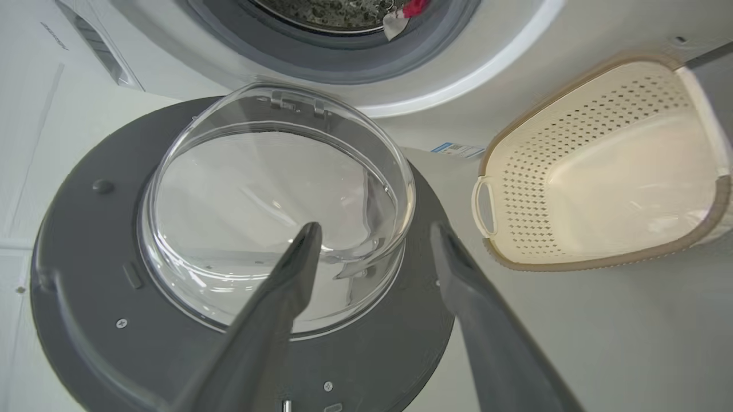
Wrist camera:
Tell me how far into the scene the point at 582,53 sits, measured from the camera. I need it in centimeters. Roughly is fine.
about 29 centimeters

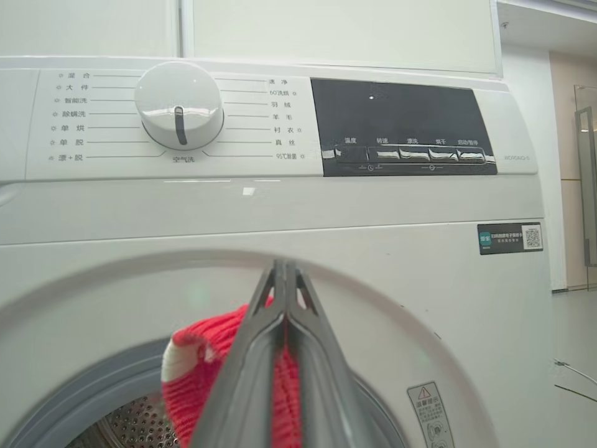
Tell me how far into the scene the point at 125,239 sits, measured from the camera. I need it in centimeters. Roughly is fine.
about 18 centimeters

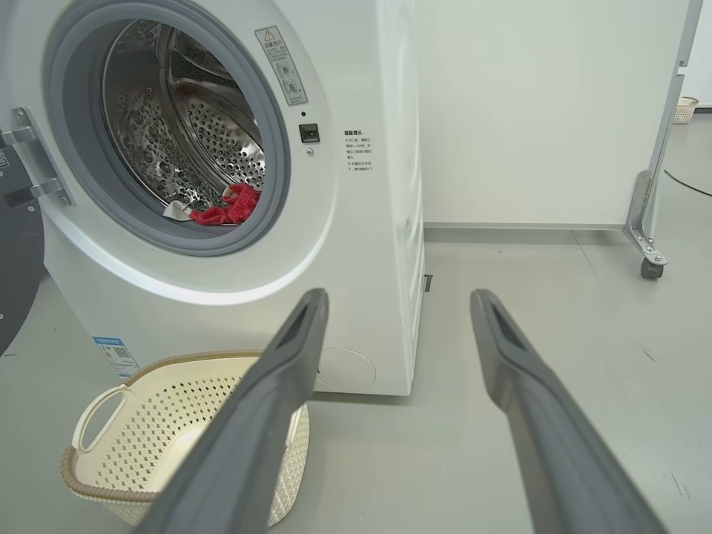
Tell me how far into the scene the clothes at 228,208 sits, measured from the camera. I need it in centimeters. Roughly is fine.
about 62 centimeters

